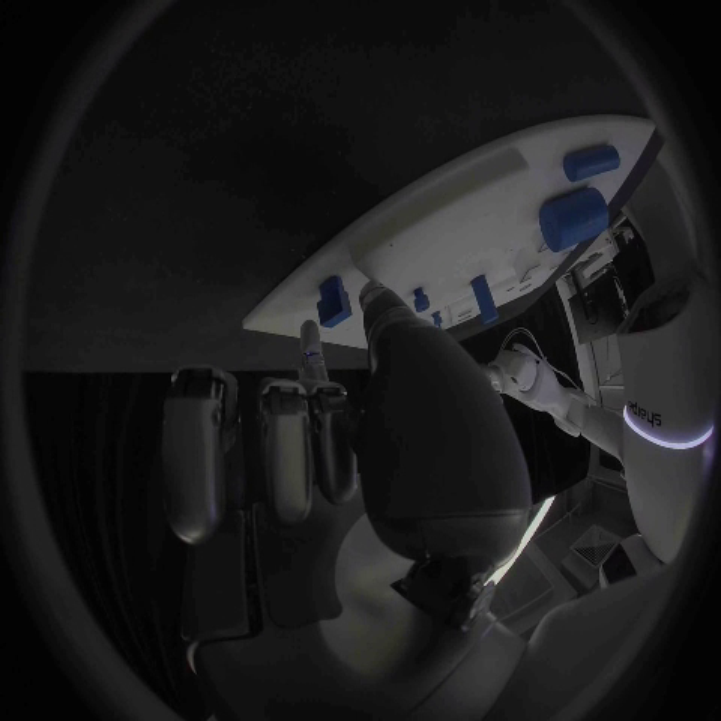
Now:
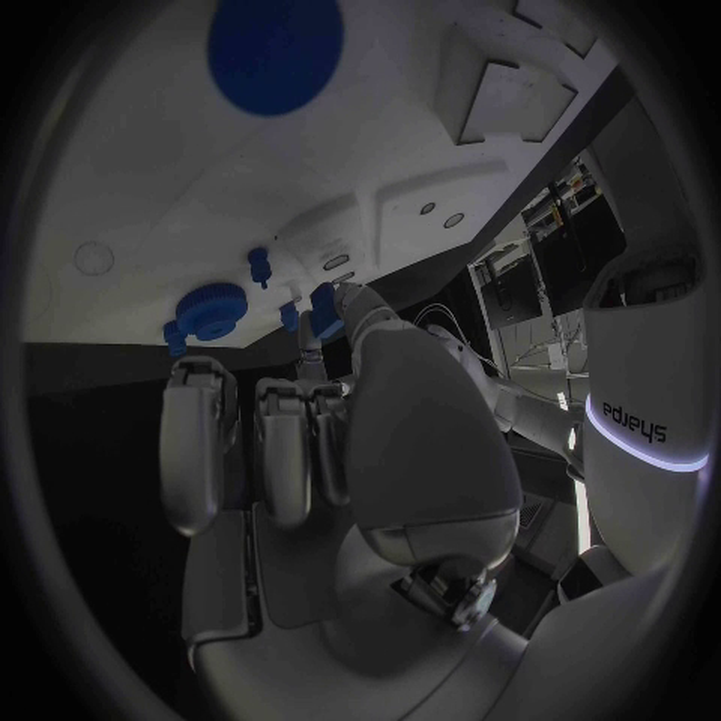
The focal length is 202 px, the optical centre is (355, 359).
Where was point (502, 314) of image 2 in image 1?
[589, 328]
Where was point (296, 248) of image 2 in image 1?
[454, 313]
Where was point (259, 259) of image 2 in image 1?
[439, 317]
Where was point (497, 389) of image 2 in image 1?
[569, 398]
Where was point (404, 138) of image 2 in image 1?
[501, 276]
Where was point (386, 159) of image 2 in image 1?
[494, 282]
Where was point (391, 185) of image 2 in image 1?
[494, 287]
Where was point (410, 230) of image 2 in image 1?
[502, 297]
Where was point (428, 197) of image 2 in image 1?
[511, 287]
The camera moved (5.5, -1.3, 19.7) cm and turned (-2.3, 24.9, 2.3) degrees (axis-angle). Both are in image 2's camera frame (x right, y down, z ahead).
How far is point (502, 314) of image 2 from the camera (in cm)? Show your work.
Match in image 1: (589, 328)
Lens distortion: too large to triangulate
Depth by eye: about 128.7 cm
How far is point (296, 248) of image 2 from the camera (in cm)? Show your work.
Match in image 1: (454, 313)
Lens distortion: too large to triangulate
Depth by eye: about 12.5 cm
